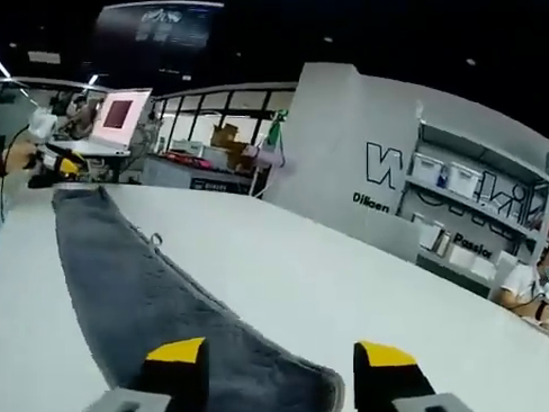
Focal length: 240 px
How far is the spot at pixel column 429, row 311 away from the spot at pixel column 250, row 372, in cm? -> Somewhere around 47.6 centimetres.
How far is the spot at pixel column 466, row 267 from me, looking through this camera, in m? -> Looks like 1.476 metres.
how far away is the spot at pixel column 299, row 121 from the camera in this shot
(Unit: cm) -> Estimated at 300.3 centimetres.
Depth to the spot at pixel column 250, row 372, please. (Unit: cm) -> About 17.7 centimetres.
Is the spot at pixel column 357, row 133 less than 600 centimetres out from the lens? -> Yes.
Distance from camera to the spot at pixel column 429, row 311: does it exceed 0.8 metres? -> No.
